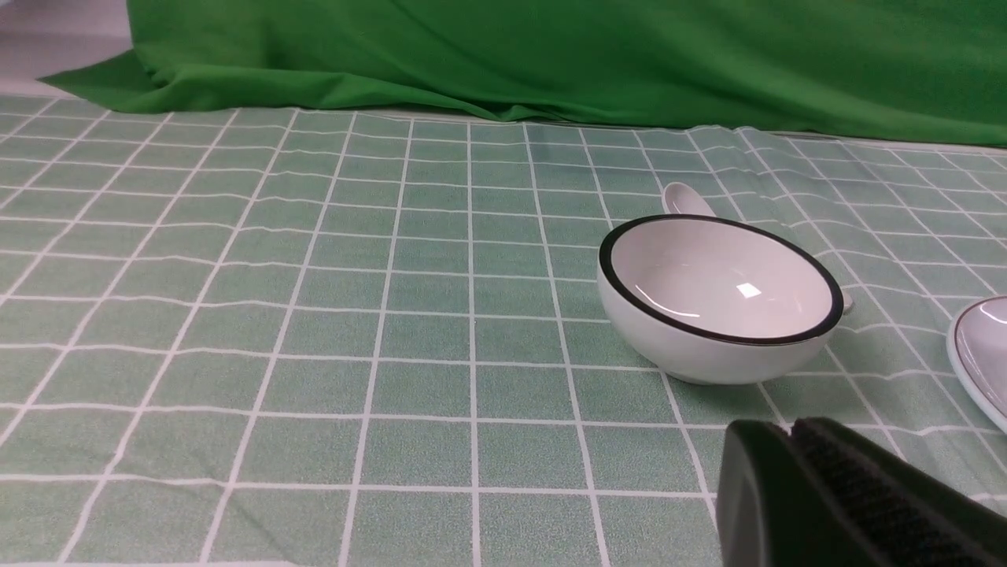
Prompt: the depth at the white bowl @ (721,302)?
A) 36.7cm B) 19.0cm
Response: A)

Prompt: Ignore everything else; how wide is the white bowl @ (721,302)?
A) 17.3cm B) 10.9cm
Response: B)

